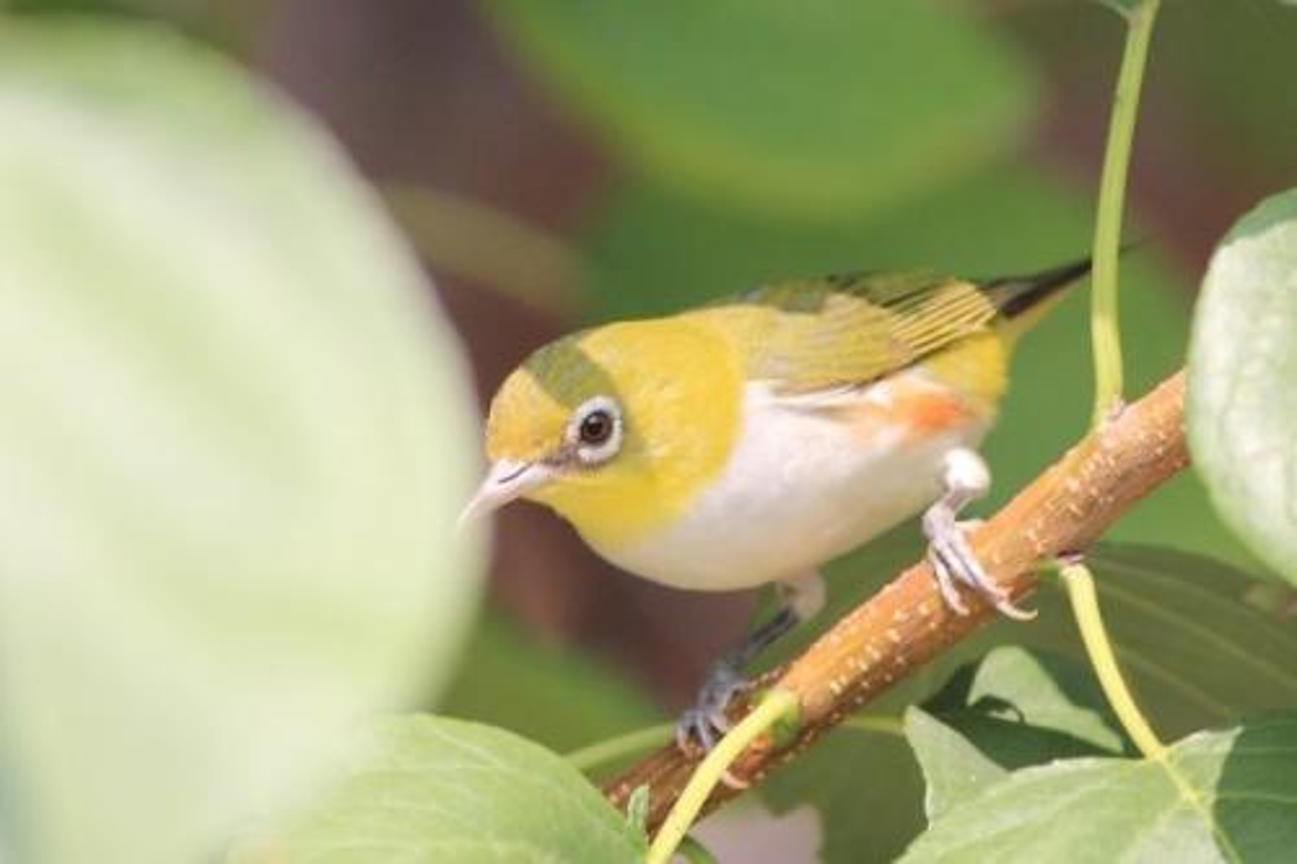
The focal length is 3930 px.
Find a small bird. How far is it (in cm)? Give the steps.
Position in the image: (769, 439)
Endpoints: (463, 517), (1085, 273)
Size in pixels = √((1085 − 463)² + (517 − 273)²) = 668 px
Physical size ≈ 10.2 cm
Depth = focal length × physical size ÷ size in pixels = 3930 × 10.2 ÷ 668 = 60.0 cm
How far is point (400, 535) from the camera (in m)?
0.319
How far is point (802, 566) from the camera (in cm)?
57.2
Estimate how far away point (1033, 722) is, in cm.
48.7
